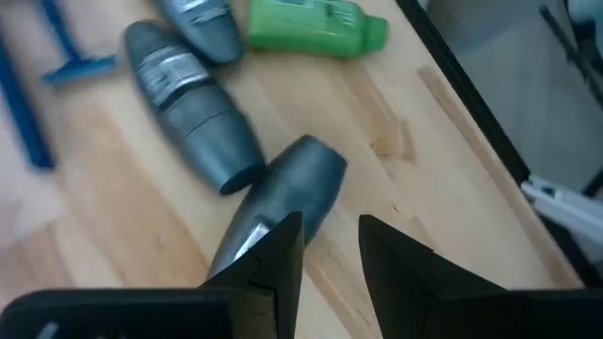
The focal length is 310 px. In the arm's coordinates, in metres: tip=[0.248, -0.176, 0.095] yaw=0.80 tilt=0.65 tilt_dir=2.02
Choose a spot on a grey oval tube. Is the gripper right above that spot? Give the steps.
Grey oval tube: at (284, 199)
Spot straight below the gripper: (287, 237)
Offset right in the picture ~ -0.010 m
Offset up in the picture ~ 0.017 m
Picture right, in the arm's axes = (cos(yaw), sin(yaw)) = (cos(0.80), sin(0.80)) = (0.697, 0.717)
Picture up, in the arm's axes = (-sin(yaw), cos(yaw)) = (-0.717, 0.697)
Move = offset right * picture right + offset up * picture up = -0.010 * (0.697, 0.717) + 0.017 * (-0.717, 0.697) = (-0.019, 0.005) m
Goal = tip + move = (0.248, -0.176) + (-0.019, 0.005) = (0.229, -0.171) m
Distance to move = sqrt((-0.019)**2 + 0.005**2) = 0.01965 m
Lined up (within 0.02 m)? 0.01965 < 0.02, so yes
